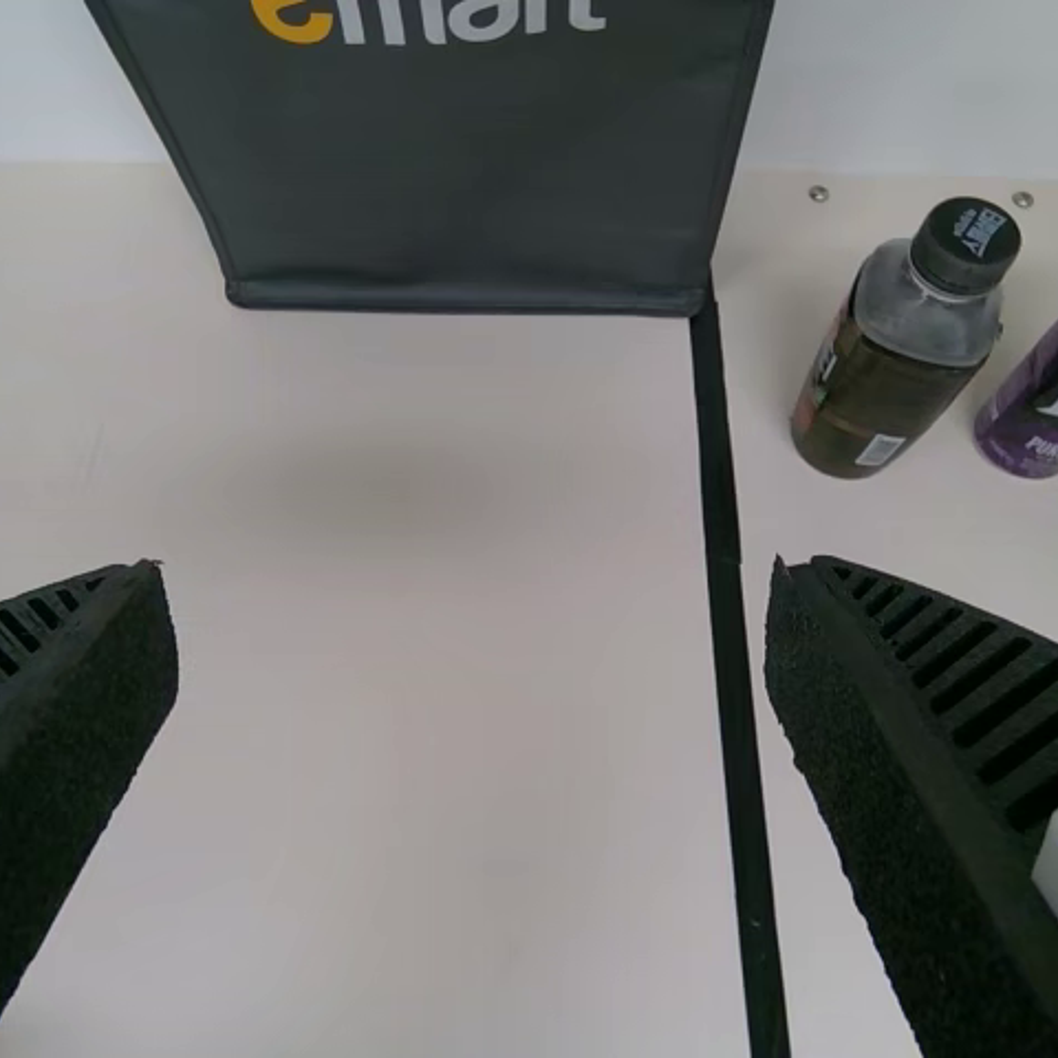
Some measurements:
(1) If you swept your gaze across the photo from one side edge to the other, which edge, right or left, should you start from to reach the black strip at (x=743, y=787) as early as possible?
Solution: right
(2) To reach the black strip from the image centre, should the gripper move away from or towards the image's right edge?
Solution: towards
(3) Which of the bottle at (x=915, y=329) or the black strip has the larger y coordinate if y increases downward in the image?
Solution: the black strip
